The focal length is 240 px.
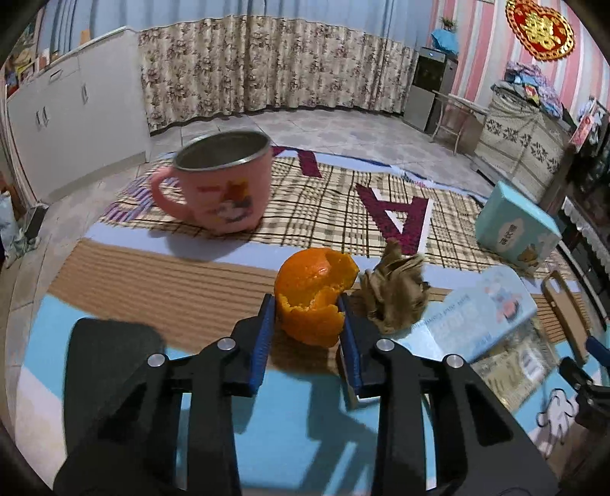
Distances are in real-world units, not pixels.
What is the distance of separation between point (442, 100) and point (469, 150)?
0.608 m

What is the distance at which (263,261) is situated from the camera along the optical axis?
0.577 feet

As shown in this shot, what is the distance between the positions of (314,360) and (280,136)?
1658 millimetres

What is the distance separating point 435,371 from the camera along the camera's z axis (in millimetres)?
62

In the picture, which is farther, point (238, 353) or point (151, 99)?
point (151, 99)

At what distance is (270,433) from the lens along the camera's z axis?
95 mm

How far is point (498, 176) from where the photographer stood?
1.469m

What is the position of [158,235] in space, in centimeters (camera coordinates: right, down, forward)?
(-13.1, -0.7, 18.2)

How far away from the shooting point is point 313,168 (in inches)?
11.00

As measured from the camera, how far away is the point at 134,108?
3.331 feet

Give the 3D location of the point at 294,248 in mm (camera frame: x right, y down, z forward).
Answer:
(-8, 4, 189)

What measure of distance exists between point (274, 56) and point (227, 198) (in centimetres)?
214.1

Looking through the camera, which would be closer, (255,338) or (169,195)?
(255,338)

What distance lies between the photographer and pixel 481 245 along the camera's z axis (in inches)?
8.76

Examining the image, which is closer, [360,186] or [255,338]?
[255,338]

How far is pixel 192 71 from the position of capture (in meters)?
1.368

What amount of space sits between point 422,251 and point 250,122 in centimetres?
190.4

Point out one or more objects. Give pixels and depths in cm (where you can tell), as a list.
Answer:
- crumpled brown wrapper [393, 296]: 12.2 cm
- orange peel [311, 296]: 11.2 cm
- blue box [515, 229]
- pink mug [223, 187]: 14.6 cm
- patterned mat [153, 298]: 14.2 cm
- pale blue packet [480, 313]
